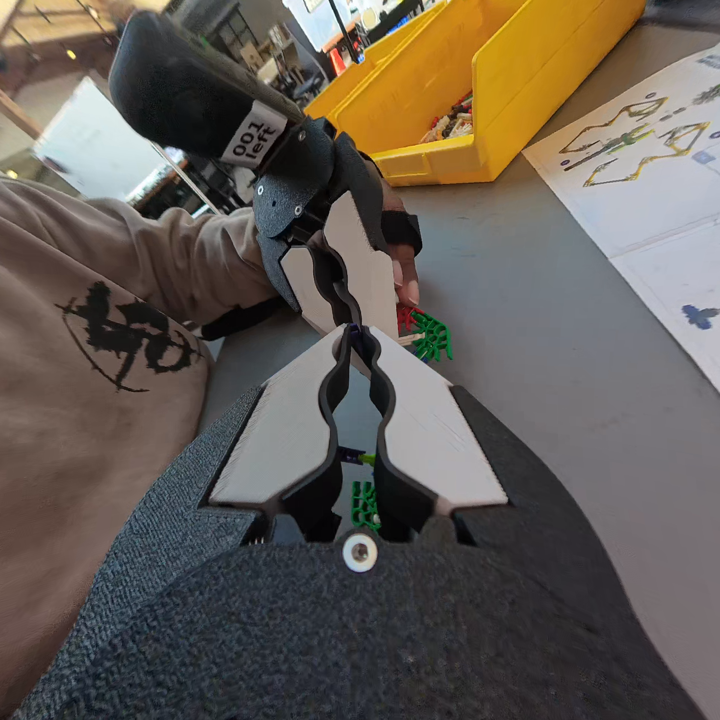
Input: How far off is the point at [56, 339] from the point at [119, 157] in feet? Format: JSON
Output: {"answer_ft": 10.5}
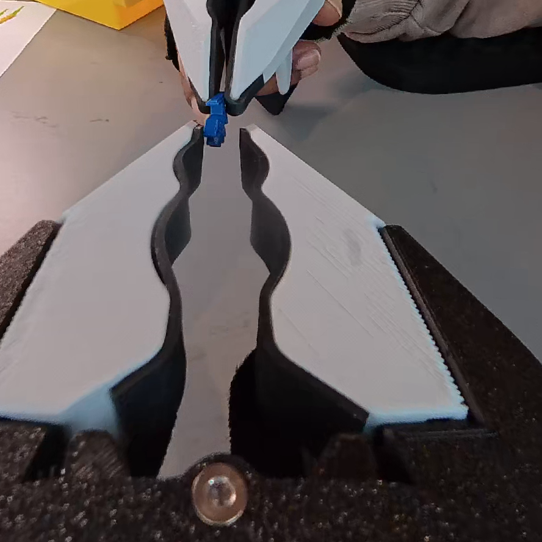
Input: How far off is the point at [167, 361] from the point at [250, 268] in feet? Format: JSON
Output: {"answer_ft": 0.5}
